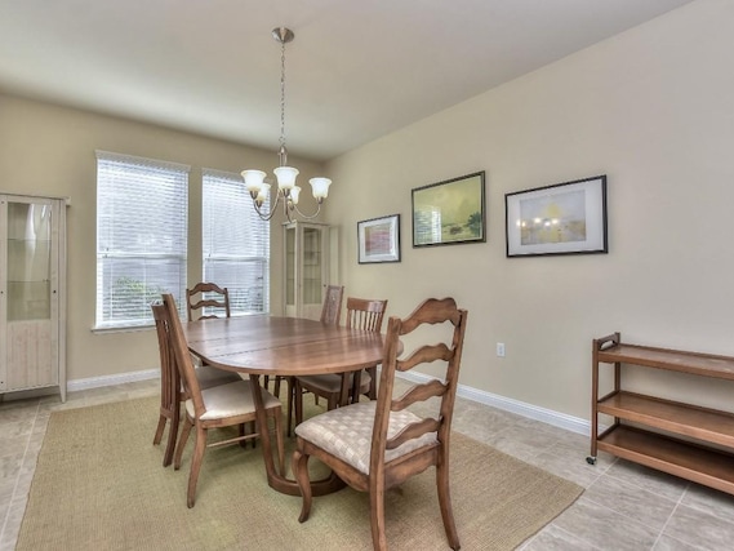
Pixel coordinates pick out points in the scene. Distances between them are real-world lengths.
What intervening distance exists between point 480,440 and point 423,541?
1109mm

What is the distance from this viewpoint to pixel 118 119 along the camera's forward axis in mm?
3630

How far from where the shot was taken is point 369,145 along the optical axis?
4.47 meters

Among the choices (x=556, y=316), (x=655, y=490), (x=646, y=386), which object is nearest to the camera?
(x=655, y=490)

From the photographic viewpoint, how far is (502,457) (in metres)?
2.31

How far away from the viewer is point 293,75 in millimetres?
2902

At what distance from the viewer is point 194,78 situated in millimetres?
2891

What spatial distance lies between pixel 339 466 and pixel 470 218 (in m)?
2.52

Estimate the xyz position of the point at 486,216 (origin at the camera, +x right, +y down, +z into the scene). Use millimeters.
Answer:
(1034, -516, 3273)

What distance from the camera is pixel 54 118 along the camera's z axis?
3326mm

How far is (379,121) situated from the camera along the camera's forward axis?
3.86 m

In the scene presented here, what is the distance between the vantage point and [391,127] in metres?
4.00

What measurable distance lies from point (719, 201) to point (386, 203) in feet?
8.99

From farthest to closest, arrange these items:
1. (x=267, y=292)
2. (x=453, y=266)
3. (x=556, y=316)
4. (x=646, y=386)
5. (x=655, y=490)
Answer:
(x=267, y=292) → (x=453, y=266) → (x=556, y=316) → (x=646, y=386) → (x=655, y=490)

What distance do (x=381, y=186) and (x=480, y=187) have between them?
1.33m

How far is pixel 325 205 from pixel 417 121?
71.8 inches

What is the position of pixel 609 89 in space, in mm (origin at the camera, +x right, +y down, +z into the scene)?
(1618, -1245, 2562)

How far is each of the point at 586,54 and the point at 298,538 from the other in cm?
339

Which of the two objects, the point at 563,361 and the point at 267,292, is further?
the point at 267,292

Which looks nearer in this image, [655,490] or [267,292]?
[655,490]

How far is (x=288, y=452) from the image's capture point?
2.36 m

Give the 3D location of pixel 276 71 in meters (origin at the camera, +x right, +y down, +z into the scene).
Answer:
(-0.70, -1.58, 2.84)
